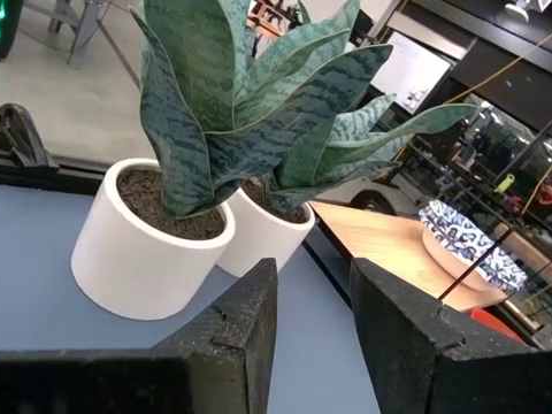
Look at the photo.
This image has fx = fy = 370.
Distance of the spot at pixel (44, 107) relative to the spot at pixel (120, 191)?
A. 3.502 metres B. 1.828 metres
B. 1.828 metres
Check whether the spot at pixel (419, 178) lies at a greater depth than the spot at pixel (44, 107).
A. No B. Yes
B. Yes
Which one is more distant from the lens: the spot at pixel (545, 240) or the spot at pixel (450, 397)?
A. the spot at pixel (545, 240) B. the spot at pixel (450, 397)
A. the spot at pixel (545, 240)
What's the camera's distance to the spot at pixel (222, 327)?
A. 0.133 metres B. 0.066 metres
B. 0.066 metres
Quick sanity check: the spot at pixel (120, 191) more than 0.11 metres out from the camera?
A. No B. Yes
B. Yes
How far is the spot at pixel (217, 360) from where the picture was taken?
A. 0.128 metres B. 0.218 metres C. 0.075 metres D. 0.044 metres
D. 0.044 metres
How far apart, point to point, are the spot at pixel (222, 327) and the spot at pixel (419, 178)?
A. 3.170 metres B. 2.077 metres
A. 3.170 metres
